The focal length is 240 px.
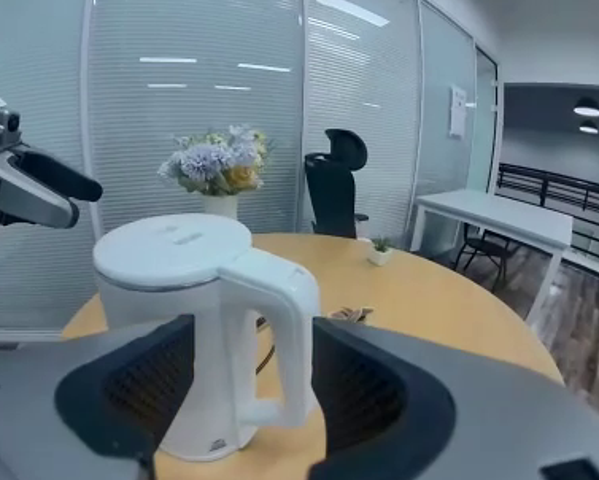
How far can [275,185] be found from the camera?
1.27 metres

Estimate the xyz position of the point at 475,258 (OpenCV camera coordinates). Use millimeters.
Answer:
(1918, 253, 2427)

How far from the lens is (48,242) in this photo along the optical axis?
30.20 inches

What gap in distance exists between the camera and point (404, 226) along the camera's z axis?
6.645 feet

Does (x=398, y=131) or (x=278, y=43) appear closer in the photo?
(x=278, y=43)

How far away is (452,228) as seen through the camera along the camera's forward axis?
8.552 ft

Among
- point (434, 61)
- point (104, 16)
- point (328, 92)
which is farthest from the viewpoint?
point (434, 61)

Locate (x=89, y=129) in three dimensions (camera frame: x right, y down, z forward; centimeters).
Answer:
(-87.6, -44.1, 70.1)

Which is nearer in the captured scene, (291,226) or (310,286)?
(310,286)

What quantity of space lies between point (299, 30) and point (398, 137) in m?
1.02

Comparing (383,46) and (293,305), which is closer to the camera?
(293,305)

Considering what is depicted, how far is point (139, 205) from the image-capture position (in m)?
0.94

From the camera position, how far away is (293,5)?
916mm

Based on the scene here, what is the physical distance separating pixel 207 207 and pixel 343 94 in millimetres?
1250

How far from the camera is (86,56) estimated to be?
22.14 inches

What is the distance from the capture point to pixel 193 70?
2.719ft

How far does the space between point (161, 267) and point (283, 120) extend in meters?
1.20

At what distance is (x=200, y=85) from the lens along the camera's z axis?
2.868 feet

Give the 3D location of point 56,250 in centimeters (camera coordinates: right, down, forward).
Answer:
(-113.2, 10.3, 80.1)

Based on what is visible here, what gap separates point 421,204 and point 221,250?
5.734 ft

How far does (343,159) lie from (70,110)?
3.965ft

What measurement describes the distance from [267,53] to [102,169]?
978 mm

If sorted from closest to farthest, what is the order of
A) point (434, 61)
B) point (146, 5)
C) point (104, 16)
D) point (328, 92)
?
1. point (104, 16)
2. point (146, 5)
3. point (328, 92)
4. point (434, 61)
